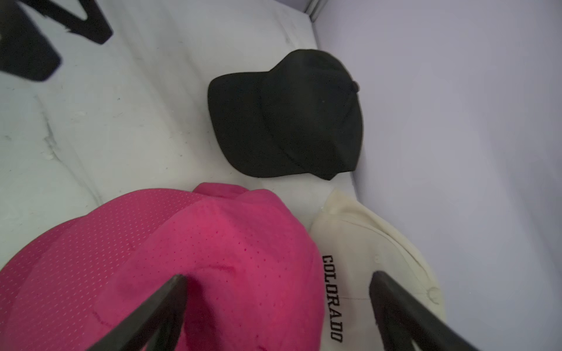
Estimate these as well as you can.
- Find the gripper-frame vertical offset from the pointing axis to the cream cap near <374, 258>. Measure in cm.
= down by 9.7
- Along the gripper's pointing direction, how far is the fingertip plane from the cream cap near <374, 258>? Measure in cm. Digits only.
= 9.9
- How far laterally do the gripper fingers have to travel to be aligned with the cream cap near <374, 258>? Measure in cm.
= right by 10.9
